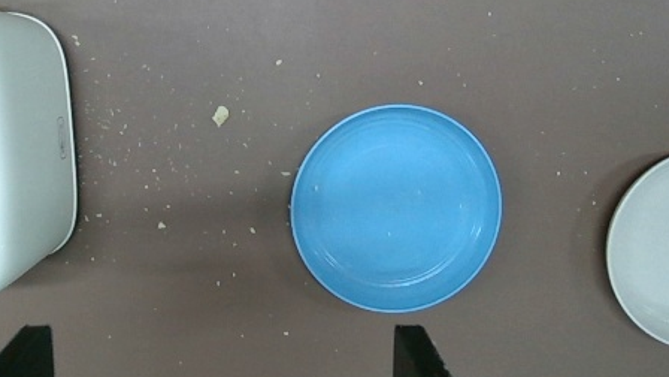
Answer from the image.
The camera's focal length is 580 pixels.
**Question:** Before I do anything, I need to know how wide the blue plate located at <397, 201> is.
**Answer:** about 0.197m

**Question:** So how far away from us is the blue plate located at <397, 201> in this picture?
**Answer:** about 0.558m

